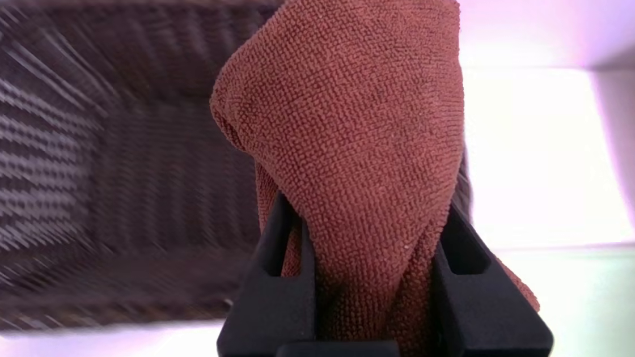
Compute the depth of the brown towel located at (x=347, y=134) in camera coordinates. No need to be exact. Answer in a sentence.
The camera sees the brown towel located at (x=347, y=134) at a depth of 77 millimeters.
How far does the camera sit from point (x=125, y=257)? No need to be exact. Answer in a sentence.
Point (x=125, y=257) is at a depth of 286 millimeters.
Depth reading at point (x=94, y=79)? No need to be exact. Answer in a sentence.
Point (x=94, y=79) lies at roughly 292 millimeters from the camera.
What depth would a depth sensor at the camera report for point (x=176, y=186)? No need to be exact. Answer in a sentence.
The distance between the camera and point (x=176, y=186) comes out to 307 millimeters.
Work out how far point (x=547, y=66) is from the camera's viewpoint. No need to be exact. Answer in a sentence.
Looking through the camera, point (x=547, y=66) is about 337 millimeters away.
Depth estimate for point (x=346, y=271), please. No need to be exact. Answer in a sentence.
The range from the camera to point (x=346, y=271) is 77 millimeters.
Between point (x=25, y=345) and point (x=419, y=27), what's closest to the camera? Answer in a sentence.
Between point (x=419, y=27) and point (x=25, y=345), the nearer to the camera turns out to be point (x=419, y=27).
